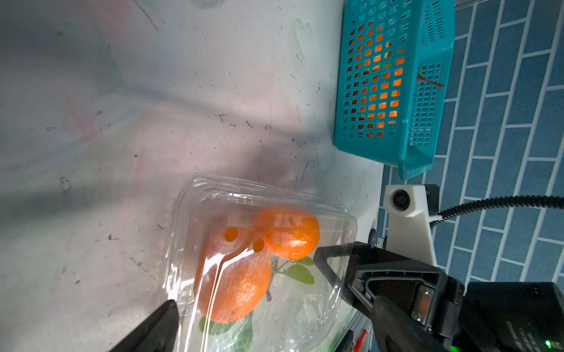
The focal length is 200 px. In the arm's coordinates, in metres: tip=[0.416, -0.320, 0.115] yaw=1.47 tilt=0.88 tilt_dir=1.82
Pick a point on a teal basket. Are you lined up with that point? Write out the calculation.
Teal basket: at (398, 34)
Where the gripper would land, going straight down: (185, 237)
Offset right in the picture: about 0.215 m
Offset up in the picture: about 0.181 m
Picture right, in the arm's axes = (cos(yaw), sin(yaw)) = (cos(1.47), sin(1.47)) = (0.101, 0.995)
Picture up, in the arm's axes = (-sin(yaw), cos(yaw)) = (-0.995, 0.101)
Move = offset right * picture right + offset up * picture up = 0.215 * (0.101, 0.995) + 0.181 * (-0.995, 0.101) = (-0.158, 0.232) m
New position = tip + move = (0.416, -0.320) + (-0.158, 0.232) = (0.258, -0.088) m
Distance to move = sqrt((-0.158)^2 + 0.232^2) = 0.281 m
Lined up (within 0.02 m)? 0.281 >= 0.02, so no
